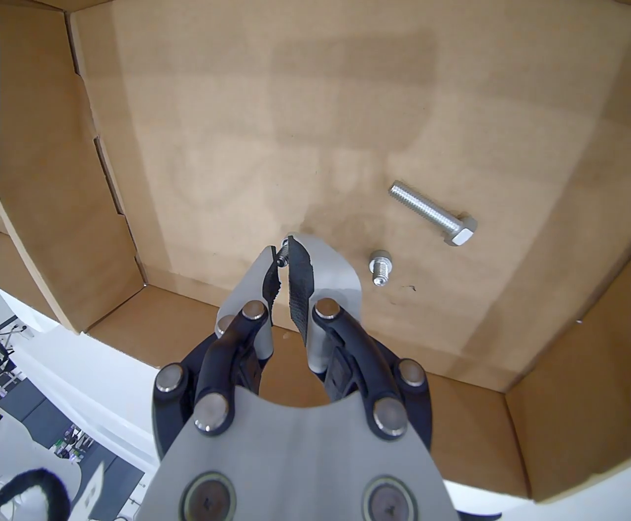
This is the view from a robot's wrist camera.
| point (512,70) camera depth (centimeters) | 7.5 |
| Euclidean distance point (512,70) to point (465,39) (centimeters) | 2.0 |
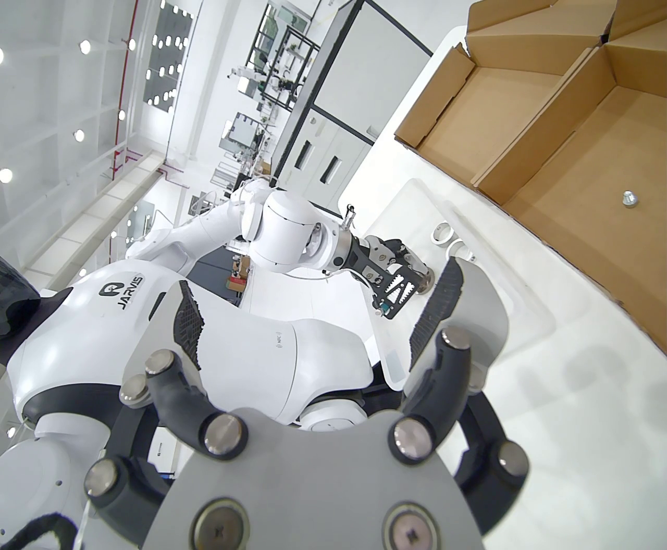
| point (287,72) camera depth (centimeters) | 345.4 |
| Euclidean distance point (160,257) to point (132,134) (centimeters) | 673.6 |
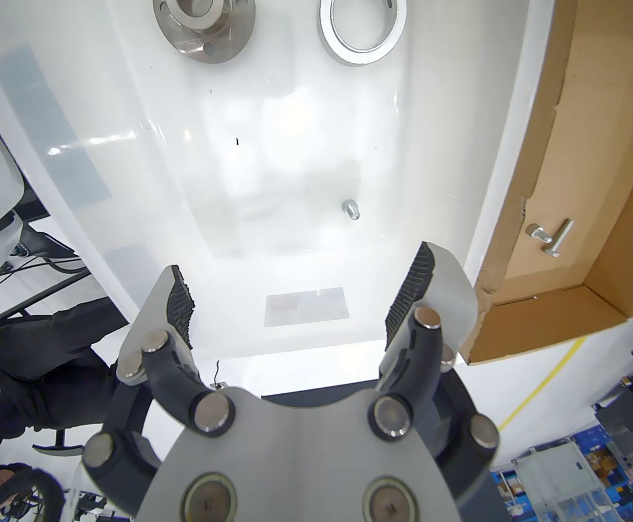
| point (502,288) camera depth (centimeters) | 26.7 |
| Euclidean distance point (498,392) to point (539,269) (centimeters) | 275.3 |
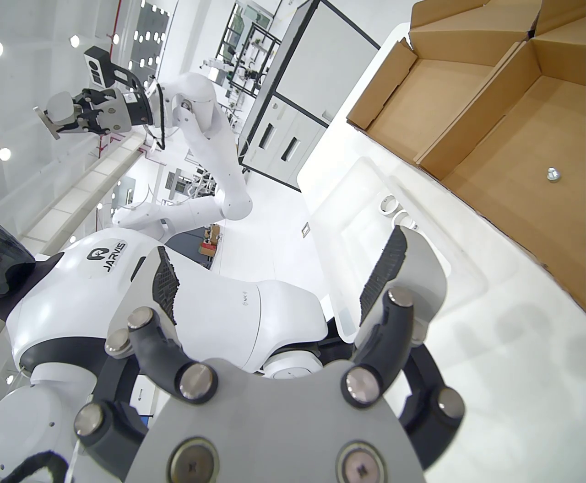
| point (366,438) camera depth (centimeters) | 4.8 |
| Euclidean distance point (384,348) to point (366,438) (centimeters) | 2.2 |
